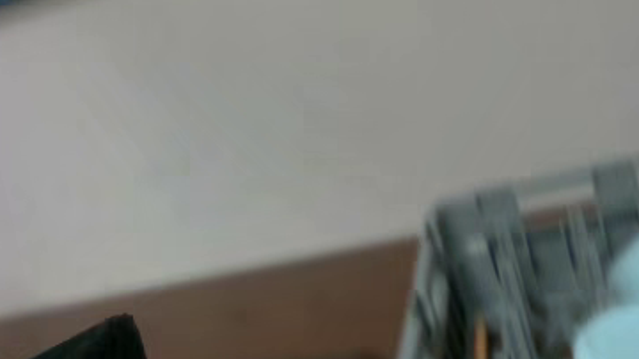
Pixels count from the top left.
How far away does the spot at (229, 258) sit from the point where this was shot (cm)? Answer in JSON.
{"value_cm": 73.6}
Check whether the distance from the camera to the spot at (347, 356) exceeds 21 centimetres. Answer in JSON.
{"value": true}
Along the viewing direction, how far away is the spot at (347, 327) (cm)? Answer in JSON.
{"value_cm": 53.1}
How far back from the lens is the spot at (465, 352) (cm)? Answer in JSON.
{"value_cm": 41.4}
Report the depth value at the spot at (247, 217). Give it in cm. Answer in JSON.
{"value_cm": 70.8}
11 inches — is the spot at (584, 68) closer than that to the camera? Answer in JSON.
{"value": false}
